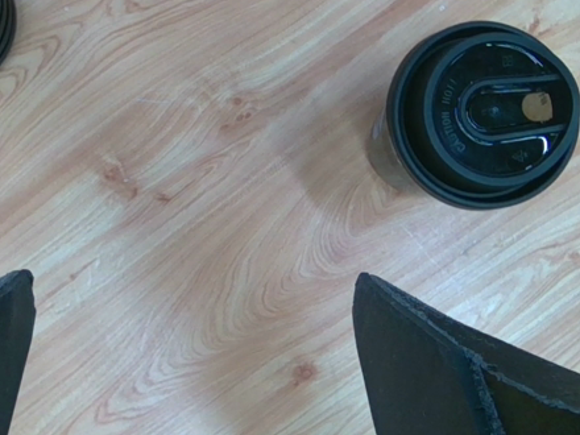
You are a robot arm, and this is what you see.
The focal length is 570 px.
The point at (79, 257): less than 50cm from camera? Answer: yes
The point at (0, 83) is how far from the camera? A rough figure will do. Tell me briefly. Answer: Depth: 35cm.
Now determine: the point at (317, 203) or the point at (509, 400), which is farther from the camera? Answer in a sentence. Answer: The more distant is the point at (317, 203).
